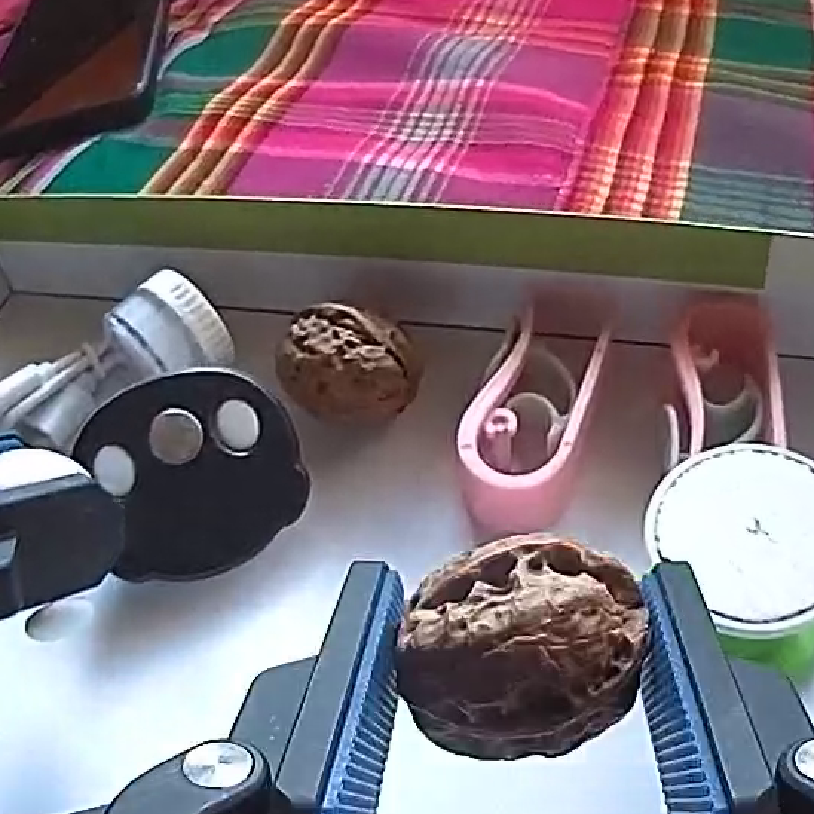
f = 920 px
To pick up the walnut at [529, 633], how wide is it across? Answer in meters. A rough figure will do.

about 0.03 meters

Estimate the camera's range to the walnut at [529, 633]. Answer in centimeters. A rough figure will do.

about 10 centimeters

